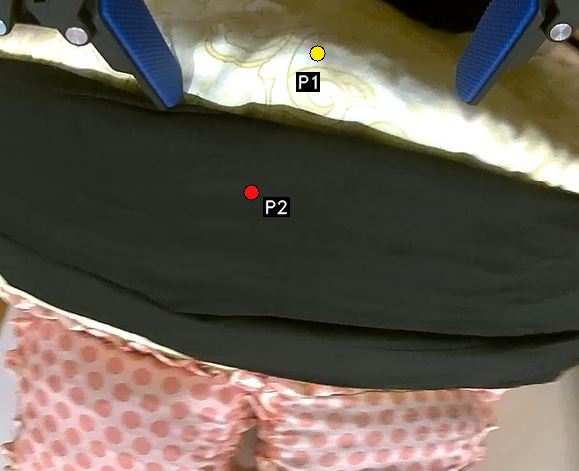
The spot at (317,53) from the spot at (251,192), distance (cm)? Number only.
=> 6.1
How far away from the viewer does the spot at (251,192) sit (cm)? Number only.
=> 13.5
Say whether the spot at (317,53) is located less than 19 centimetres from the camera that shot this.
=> Yep
